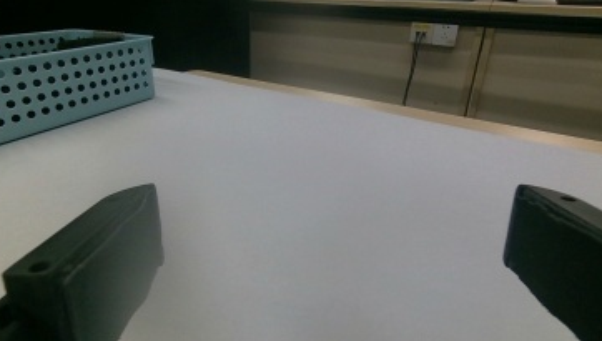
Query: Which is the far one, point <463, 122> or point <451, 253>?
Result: point <463, 122>
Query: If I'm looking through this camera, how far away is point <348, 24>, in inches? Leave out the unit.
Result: 59.6
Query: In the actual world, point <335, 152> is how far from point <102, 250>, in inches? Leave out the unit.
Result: 12.2
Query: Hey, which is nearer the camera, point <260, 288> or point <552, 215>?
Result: point <552, 215>
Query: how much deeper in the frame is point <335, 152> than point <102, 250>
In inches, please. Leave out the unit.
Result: 11.8
